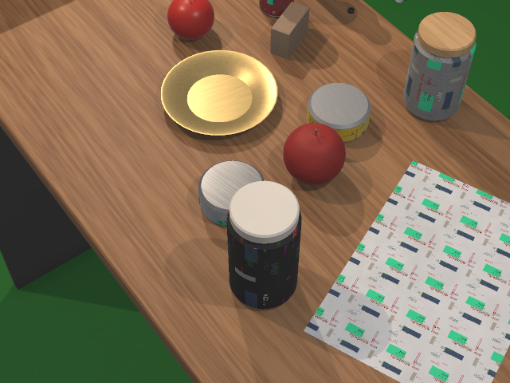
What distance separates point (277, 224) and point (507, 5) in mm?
2072

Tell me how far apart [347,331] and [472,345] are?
14.3 centimetres

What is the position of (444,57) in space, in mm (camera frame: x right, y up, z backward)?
(240, 170, -1114)

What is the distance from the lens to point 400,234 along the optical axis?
109.4 centimetres

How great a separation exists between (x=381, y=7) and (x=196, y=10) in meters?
1.58

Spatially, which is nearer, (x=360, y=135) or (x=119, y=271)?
(x=119, y=271)

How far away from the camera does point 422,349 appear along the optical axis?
3.276 feet

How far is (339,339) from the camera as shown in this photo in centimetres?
100.7

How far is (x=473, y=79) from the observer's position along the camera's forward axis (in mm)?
2549

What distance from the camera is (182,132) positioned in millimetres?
1197

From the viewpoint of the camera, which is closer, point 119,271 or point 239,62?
point 119,271

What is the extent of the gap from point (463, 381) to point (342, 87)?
0.43 m

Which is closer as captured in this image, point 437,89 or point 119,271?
point 119,271

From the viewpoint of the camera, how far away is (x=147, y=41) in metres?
1.30

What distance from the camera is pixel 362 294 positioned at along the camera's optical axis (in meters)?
1.04

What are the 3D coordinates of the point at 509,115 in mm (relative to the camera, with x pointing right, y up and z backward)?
(715, 214, -2464)

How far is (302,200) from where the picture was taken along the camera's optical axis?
1127 mm
